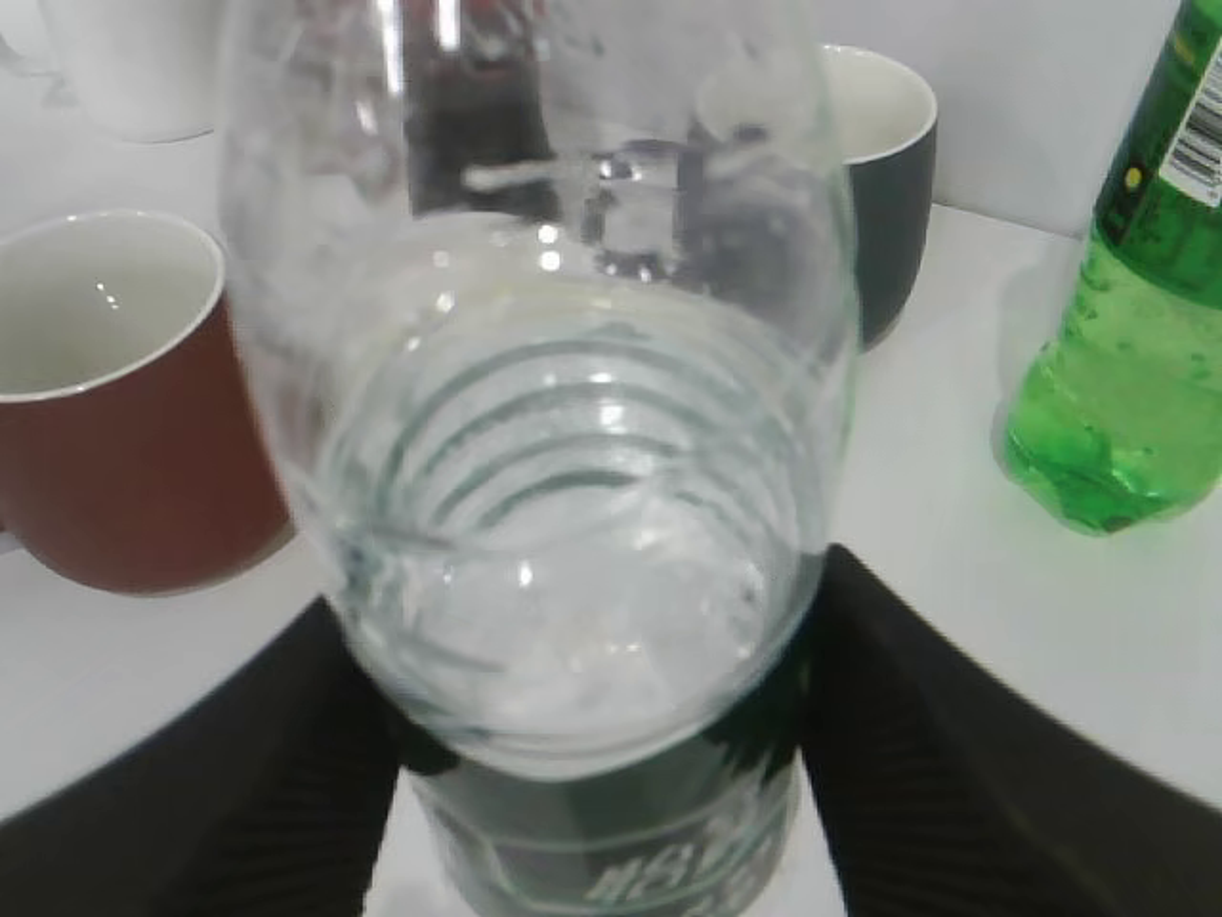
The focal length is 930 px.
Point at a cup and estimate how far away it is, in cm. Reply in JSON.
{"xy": [138, 486], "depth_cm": 21.1}
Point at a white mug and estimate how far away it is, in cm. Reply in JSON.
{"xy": [138, 58], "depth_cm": 39.6}
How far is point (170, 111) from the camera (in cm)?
40.9
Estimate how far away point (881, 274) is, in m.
0.287
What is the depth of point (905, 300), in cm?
30.3
